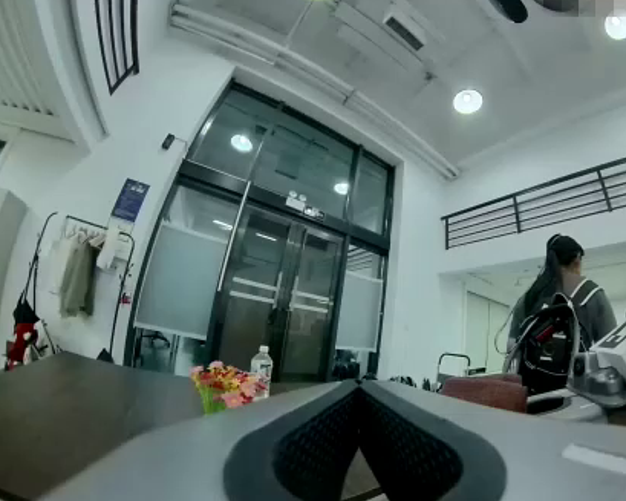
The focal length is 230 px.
How far is the point at 242,342 from where the picture was taken? In cm, please. Round it.

approx. 286cm

Please verify whether the lens is less than 100cm from the point at 181,319.

no

Tell me the distance from the camera to the point at 306,255. In cm, please. Round it.

approx. 351cm

